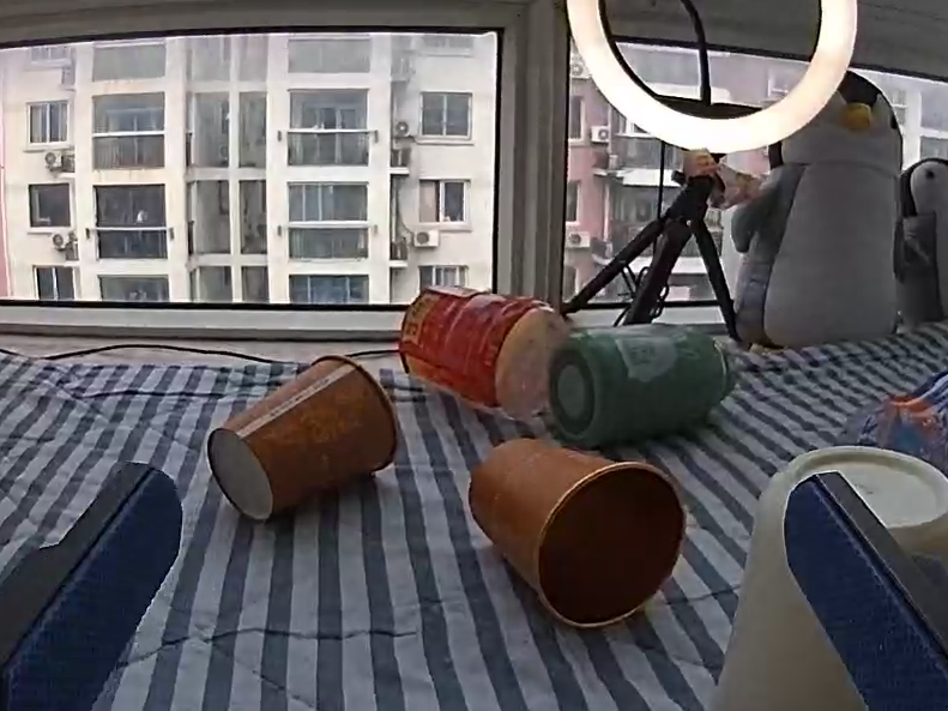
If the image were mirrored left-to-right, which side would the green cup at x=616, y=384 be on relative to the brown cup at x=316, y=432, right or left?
Left.
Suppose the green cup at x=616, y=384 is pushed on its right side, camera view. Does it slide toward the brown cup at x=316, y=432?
Yes.
